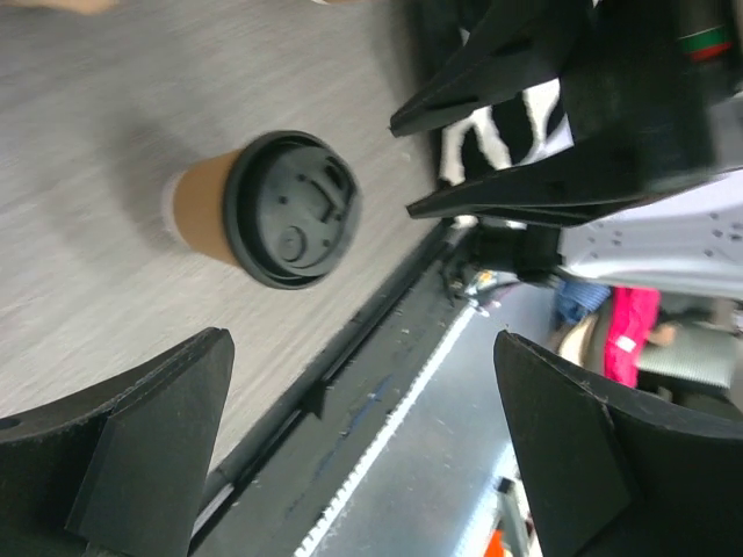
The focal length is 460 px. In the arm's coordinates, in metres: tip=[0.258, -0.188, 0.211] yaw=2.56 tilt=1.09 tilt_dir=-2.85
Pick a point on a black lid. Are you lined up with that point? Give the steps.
Black lid: pixel (293, 200)
Spot straight below the gripper: (103, 283)
Gap right in the picture ≈ 0.054 m
Gap up in the picture ≈ 0.049 m
Picture right, in the arm's axes = (cos(yaw), sin(yaw)) = (cos(2.56), sin(2.56)) = (-0.836, 0.549)
Picture up, in the arm's axes = (-sin(yaw), cos(yaw)) = (-0.549, -0.836)
Move = gap right × picture right + gap up × picture up = 0.054 × (-0.836, 0.549) + 0.049 × (-0.549, -0.836) = (-0.072, -0.011) m
New position = tip + move = (0.258, -0.188) + (-0.072, -0.011) = (0.186, -0.199) m
Length of the move = √((-0.072)² + (-0.011)²) = 0.073 m
Lined up (within 0.02 m)? 0.073 ≥ 0.02, so no
